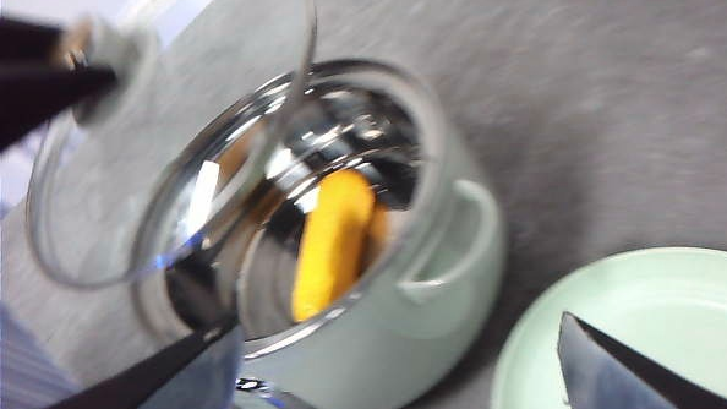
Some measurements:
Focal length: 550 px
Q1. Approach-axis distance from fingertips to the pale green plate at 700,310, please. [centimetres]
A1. That'd be 17.1 cm.

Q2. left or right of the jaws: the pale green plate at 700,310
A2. Should be right.

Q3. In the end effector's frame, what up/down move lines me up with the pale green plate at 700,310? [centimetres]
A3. Move the gripper 9.6 cm down.

